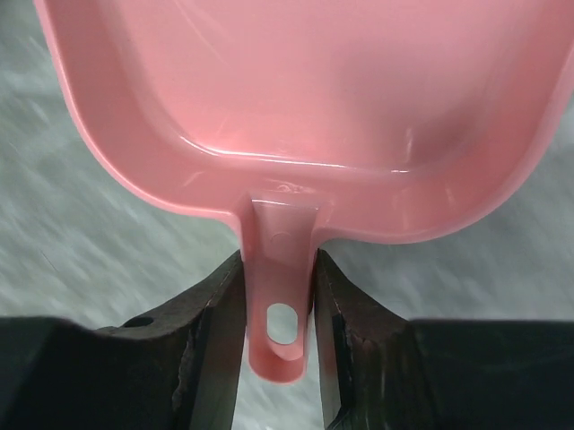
depth of the point at column 560, row 101
Measure in centimeters. No need to be exact. 9 cm.
What is the distance between the camera and the point at column 269, row 83 (centimeters)? No need to be exact. 12 cm.
Is the point at column 382, row 103 more than 5 cm from where the picture was taken? Return a boolean. True
Does the point at column 34, row 392 fall at a range of less than 2 cm from the camera? Return a boolean. False
Quick sanity check: the point at column 191, row 342 more than 13 cm out from the camera? Return a boolean. False
what is distance of the point at column 416, row 34 to the camera
Measure in centimeters. No need to be exact. 11 cm.
What distance separates the point at column 49, row 95 from the camera (centimeters)? No need to be exact. 15 cm.
